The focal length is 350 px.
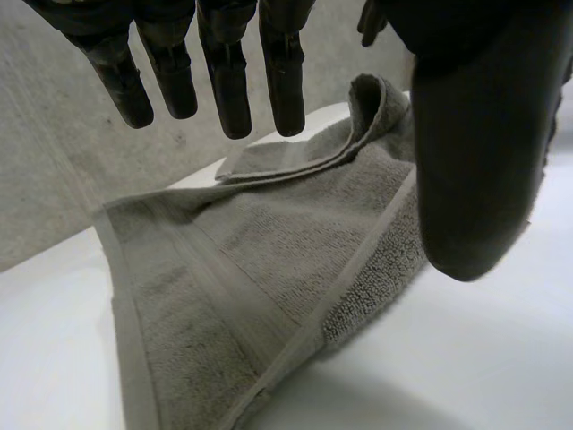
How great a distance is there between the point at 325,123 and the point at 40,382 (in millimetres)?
703

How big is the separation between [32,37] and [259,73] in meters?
0.442

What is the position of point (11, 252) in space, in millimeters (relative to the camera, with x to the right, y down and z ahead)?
(-439, 54, 553)

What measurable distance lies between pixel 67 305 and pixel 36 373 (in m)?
0.099

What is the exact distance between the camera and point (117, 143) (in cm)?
64.2

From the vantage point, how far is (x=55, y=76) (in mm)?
569

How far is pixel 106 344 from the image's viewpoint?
11.79 inches

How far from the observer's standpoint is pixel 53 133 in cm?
57.4

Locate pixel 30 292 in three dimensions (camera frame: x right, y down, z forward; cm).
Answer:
(-32.3, 9.4, 43.8)

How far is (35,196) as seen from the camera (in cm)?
56.8

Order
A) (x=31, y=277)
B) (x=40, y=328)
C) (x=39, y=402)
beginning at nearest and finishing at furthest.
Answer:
(x=39, y=402) → (x=40, y=328) → (x=31, y=277)

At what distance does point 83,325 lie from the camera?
1.099 feet

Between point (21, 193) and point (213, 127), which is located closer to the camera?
point (21, 193)

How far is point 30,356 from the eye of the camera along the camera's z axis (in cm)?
31.2

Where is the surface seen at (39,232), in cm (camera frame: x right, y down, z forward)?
(-41.0, 2.4, 57.6)

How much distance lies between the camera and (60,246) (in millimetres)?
571

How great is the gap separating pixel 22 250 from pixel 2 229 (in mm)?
43

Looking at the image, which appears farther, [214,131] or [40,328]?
[214,131]

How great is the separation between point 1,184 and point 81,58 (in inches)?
9.61

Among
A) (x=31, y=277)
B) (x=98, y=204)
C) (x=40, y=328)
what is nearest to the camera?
(x=40, y=328)

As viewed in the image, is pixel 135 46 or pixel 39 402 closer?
pixel 39 402

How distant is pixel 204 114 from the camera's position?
2.456ft

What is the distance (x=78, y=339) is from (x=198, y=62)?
1.963 ft
